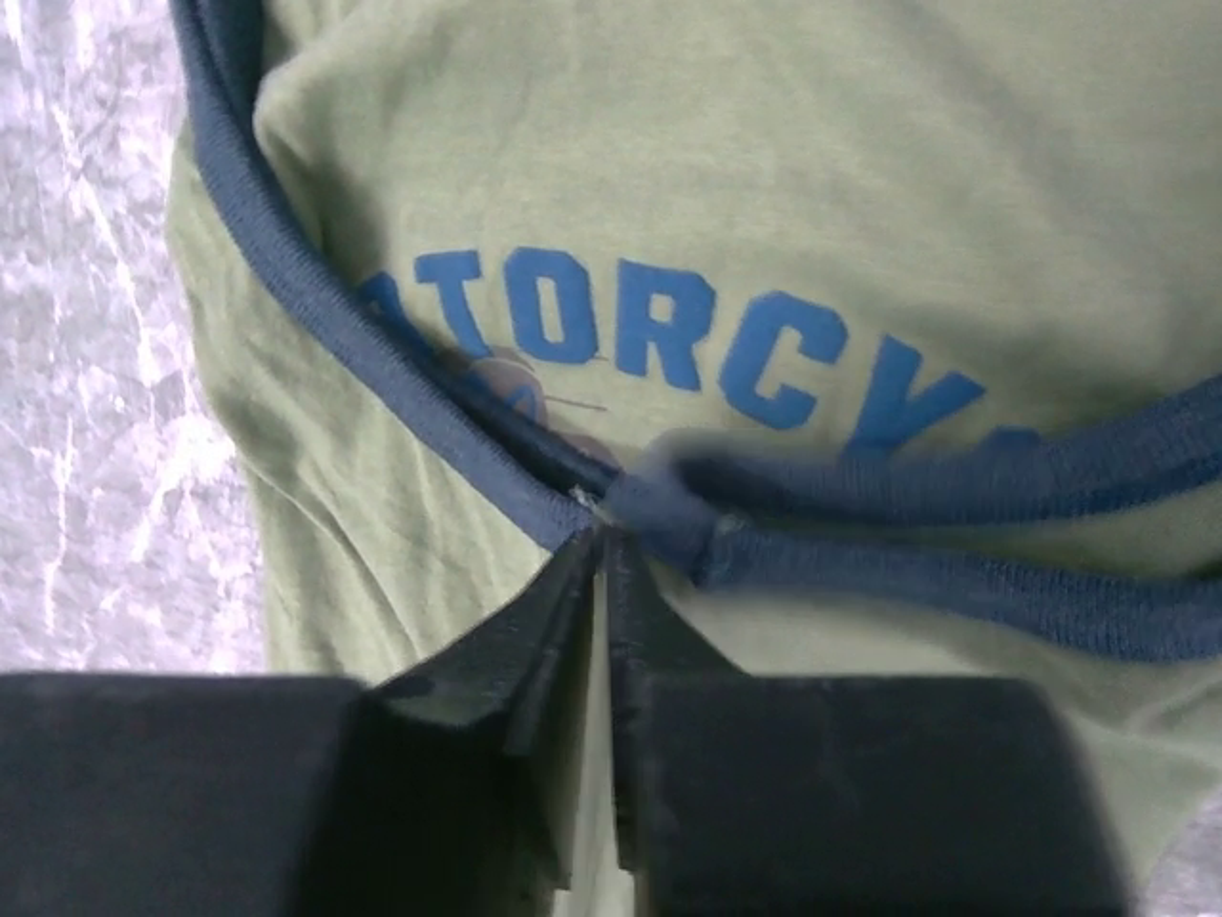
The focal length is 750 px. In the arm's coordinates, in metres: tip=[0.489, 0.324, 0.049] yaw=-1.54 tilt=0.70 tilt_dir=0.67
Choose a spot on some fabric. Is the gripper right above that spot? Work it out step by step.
Fabric: pixel (892, 247)
Where the gripper would land: (629, 524)
Offset right in the image ≈ 0.047 m
Offset up in the image ≈ 0.058 m
Image right, in the arm's axes = (cos(yaw), sin(yaw)) = (cos(-1.54), sin(-1.54)) = (0.031, -1.000)
Image up, in the arm's axes = (-sin(yaw), cos(yaw)) = (1.000, 0.031)
Move = offset right × image right + offset up × image up = 0.047 × (0.031, -1.000) + 0.058 × (1.000, 0.031) = (0.059, -0.045) m
Target = tip + move = (0.489, 0.324) + (0.059, -0.045) = (0.548, 0.279) m
Length of the move = √(0.059² + (-0.045)²) = 0.074 m
Lined up (within 0.02 m)? 0.074 ≥ 0.02, so no
